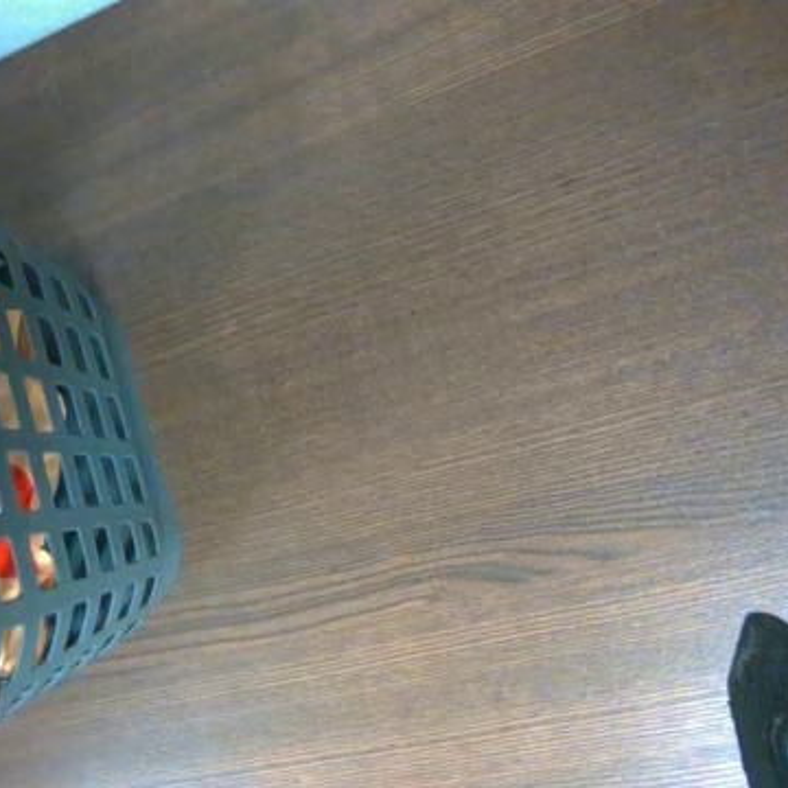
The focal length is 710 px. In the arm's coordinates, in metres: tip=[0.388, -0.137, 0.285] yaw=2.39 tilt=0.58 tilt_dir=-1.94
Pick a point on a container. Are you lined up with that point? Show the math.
Container: pixel (93, 438)
Spot straight below the gripper: (504, 512)
Offset right in the image ≈ -0.200 m
Offset up in the image ≈ 0.037 m
Image right, in the arm's axes = (cos(yaw), sin(yaw)) = (cos(2.39), sin(2.39)) = (-0.731, 0.683)
Image up, in the arm's axes = (-sin(yaw), cos(yaw)) = (-0.683, -0.731)
Move = offset right · image right + offset up · image up = -0.200 · (-0.731, 0.683) + 0.037 · (-0.683, -0.731) = (0.121, -0.164) m
Target = tip + move = (0.388, -0.137) + (0.121, -0.164) = (0.509, -0.301) m
Distance to move = √(0.121² + (-0.164)²) = 0.204 m
Lined up (within 0.02 m)? 0.204 ≥ 0.02, so no
